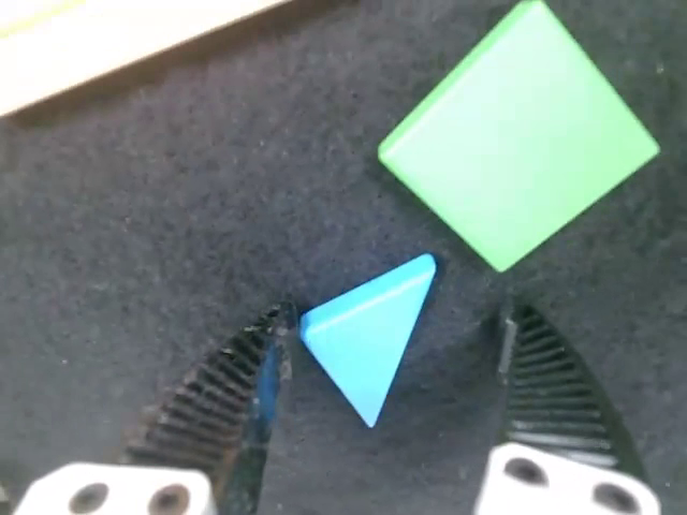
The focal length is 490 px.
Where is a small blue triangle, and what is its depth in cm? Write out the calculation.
Position in the image: (365, 339)
Endpoints: (316, 306), (407, 344)
Size in pixels = sqrt((407 - 316)^2 + (344 - 306)^2) = 99 px
Physical size ≈ 2.3 cm
Distance = focal length * physical size / size in pixels = 490 * 2.3 / 99 = 11.4 cm
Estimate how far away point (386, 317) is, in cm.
10.9
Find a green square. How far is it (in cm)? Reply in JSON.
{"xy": [521, 192], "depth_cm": 9.3}
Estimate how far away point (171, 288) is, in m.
0.11
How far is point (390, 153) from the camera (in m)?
0.09
